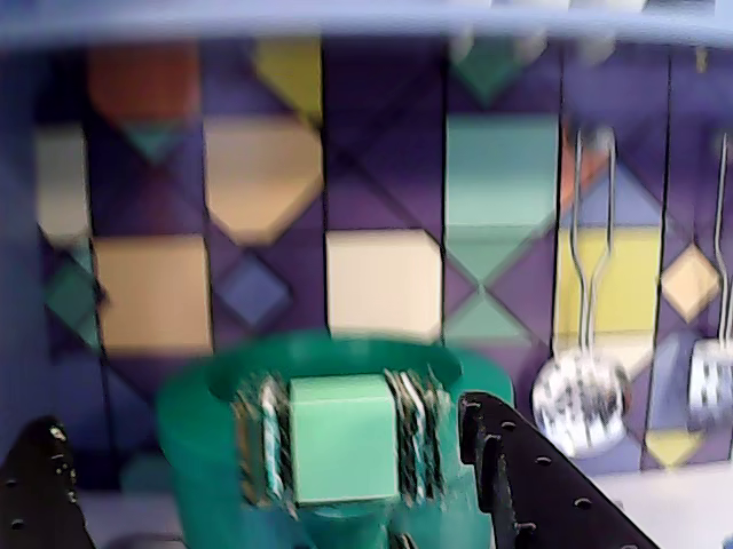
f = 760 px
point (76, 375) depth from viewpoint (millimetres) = 353
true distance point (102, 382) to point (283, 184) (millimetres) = 130
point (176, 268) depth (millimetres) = 347
